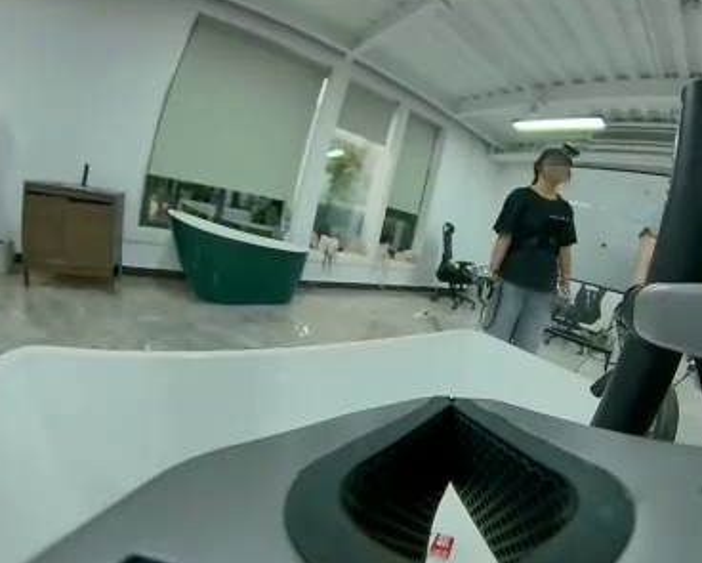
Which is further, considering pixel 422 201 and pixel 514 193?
pixel 422 201

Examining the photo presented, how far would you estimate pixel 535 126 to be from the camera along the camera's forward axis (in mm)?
2604

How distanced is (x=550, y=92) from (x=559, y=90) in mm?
111

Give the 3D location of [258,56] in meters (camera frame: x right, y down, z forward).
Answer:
(-1.099, -2.235, 2.552)

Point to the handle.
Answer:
[685,214]

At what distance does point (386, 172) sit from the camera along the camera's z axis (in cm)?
354.4

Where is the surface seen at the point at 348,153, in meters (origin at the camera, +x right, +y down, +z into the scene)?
(-0.091, -1.537, 3.352)

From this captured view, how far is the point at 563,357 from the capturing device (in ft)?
7.04

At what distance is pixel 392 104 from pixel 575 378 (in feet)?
12.16

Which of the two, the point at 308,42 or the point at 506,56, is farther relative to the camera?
the point at 308,42

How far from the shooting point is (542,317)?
126.1cm

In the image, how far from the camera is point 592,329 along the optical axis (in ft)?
8.52

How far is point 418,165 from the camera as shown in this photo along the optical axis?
3805 mm

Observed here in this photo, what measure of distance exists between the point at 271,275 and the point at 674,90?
3.93 m

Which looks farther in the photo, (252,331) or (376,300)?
(376,300)

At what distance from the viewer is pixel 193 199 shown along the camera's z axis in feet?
9.43

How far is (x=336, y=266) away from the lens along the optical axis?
11.791ft

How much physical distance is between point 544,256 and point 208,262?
2350 millimetres
